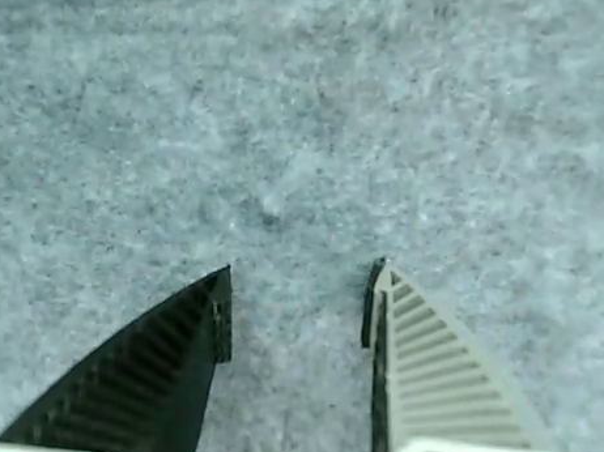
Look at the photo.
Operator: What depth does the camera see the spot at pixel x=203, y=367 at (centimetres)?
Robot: 11.3 centimetres
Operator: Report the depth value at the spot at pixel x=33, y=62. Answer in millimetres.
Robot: 131 millimetres
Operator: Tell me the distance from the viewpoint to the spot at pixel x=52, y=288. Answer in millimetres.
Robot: 142 millimetres
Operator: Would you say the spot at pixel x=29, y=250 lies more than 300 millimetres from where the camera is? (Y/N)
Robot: N
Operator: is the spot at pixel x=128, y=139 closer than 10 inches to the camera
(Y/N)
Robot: Y
